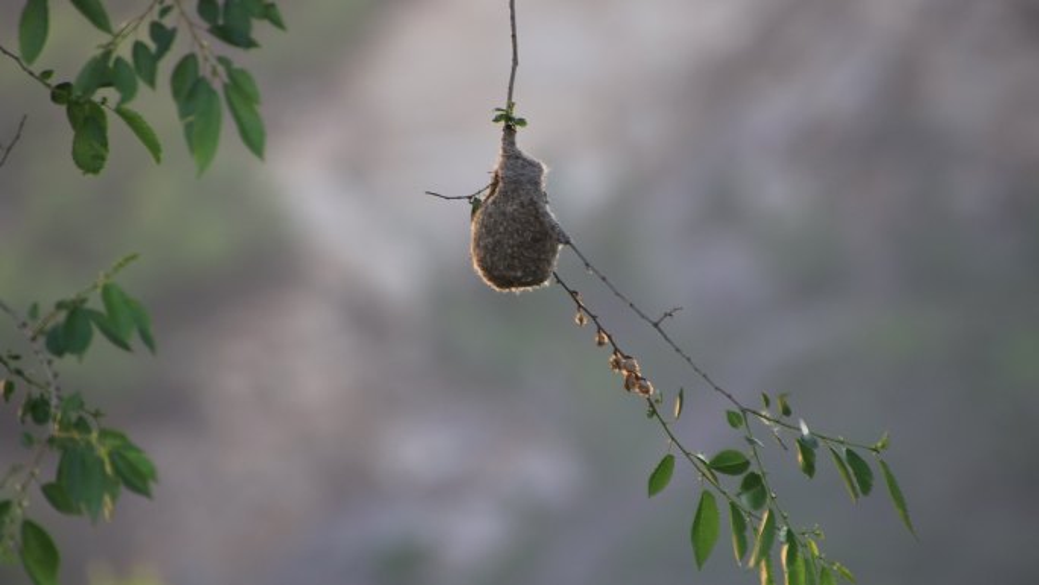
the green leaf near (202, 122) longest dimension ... 0.09 m.
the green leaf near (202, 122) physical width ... 0.03 m.
